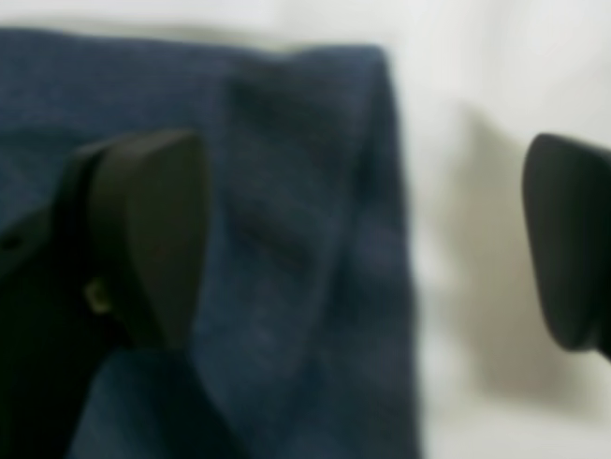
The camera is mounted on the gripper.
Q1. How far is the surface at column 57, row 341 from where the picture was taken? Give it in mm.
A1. roughly 76 millimeters

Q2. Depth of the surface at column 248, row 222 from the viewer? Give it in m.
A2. roughly 0.146 meters

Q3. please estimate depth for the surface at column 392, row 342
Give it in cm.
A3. roughly 15.4 centimeters

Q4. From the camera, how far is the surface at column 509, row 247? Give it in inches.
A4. roughly 5.7 inches

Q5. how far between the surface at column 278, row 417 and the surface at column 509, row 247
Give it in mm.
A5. roughly 81 millimeters

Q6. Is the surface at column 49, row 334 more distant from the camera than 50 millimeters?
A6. yep

